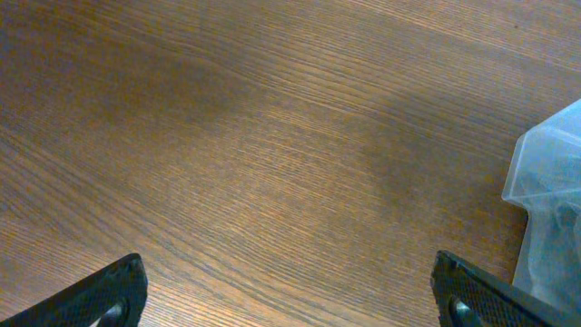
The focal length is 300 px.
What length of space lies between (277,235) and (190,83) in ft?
0.49

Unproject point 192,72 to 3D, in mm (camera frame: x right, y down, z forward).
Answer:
(-87, -80, 256)

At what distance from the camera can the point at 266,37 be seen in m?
0.26

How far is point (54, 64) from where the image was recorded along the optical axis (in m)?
0.26

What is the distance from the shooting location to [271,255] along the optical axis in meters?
0.22

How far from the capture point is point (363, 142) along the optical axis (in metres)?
0.24

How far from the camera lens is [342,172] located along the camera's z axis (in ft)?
0.76

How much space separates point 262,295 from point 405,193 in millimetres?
132

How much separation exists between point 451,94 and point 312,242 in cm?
17.1

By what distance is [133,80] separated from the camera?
255 millimetres

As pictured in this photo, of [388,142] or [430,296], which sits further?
[388,142]

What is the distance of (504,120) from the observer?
9.52 inches

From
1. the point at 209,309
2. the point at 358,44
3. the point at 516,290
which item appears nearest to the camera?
the point at 516,290

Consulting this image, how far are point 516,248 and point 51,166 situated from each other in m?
0.37

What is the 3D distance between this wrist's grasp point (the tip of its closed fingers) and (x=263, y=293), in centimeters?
13.3

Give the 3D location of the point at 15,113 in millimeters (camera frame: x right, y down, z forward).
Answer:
(-235, -43, 249)

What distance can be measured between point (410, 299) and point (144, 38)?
309 millimetres

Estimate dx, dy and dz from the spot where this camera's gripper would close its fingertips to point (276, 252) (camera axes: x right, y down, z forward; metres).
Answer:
(-0.010, 0.031, 0.124)

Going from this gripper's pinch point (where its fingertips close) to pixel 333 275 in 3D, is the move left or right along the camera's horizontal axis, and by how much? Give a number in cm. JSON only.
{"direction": "right", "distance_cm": 3.2}

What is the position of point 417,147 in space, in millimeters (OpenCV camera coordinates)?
(101, -14, 237)

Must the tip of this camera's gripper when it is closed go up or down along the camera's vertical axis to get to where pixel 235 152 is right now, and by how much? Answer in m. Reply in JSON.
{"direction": "up", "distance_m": 0.044}

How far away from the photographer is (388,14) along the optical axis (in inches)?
10.56

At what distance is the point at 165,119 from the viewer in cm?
24.6

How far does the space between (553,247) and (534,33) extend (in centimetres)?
18.7

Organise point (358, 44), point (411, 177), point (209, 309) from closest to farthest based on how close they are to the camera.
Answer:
1. point (209, 309)
2. point (411, 177)
3. point (358, 44)

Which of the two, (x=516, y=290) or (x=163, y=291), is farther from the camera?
(x=163, y=291)

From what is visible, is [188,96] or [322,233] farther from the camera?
[188,96]
